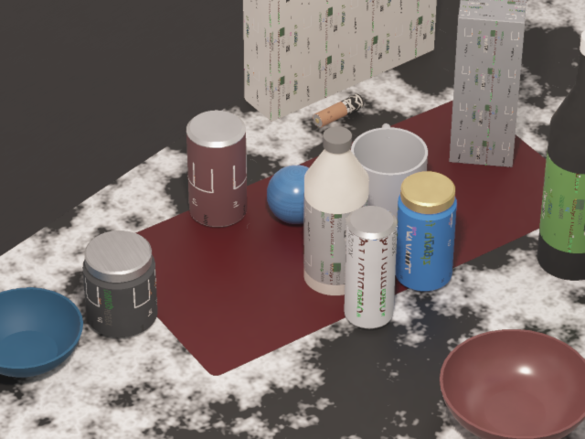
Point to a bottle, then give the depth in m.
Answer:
[331, 209], 2.268 m

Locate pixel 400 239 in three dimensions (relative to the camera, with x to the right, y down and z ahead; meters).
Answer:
(0.117, 0.021, 2.316)

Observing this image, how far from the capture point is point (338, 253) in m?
2.306

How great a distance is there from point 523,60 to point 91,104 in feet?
4.757

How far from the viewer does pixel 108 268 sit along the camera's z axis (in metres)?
2.236

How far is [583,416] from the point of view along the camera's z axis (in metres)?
2.139

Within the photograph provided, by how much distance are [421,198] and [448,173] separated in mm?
239

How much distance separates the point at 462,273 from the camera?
2.373m

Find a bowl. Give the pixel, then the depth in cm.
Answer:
(515, 385), 223.2 cm

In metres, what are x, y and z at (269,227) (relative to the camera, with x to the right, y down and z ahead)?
(-0.026, 0.009, 2.433)

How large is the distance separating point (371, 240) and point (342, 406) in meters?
0.174

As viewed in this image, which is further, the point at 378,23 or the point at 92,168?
the point at 92,168

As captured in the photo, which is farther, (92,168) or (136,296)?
(92,168)

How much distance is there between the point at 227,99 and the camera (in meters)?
3.985

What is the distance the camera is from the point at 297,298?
7.681ft

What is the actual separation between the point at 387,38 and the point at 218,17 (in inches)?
62.51

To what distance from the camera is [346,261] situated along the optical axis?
2.261 meters

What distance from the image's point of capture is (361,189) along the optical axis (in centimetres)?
226.7

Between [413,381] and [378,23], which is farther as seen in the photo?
[378,23]
